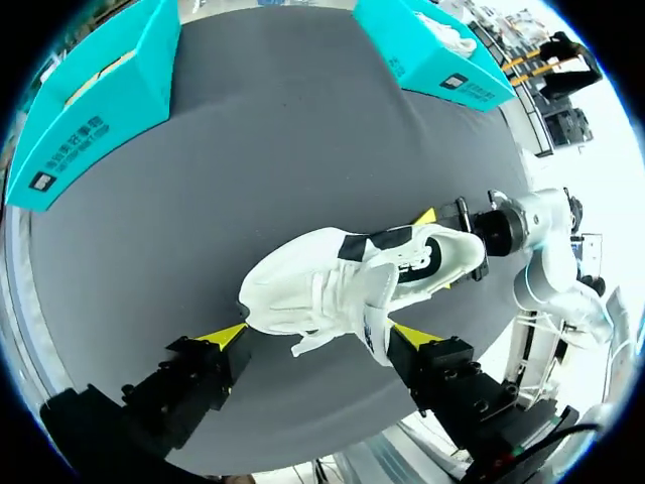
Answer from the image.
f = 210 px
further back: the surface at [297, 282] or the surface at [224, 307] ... the surface at [224, 307]
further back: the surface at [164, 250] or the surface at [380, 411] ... the surface at [380, 411]
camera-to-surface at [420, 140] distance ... 12 in
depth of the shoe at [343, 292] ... 8 in
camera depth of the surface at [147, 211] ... 8 in
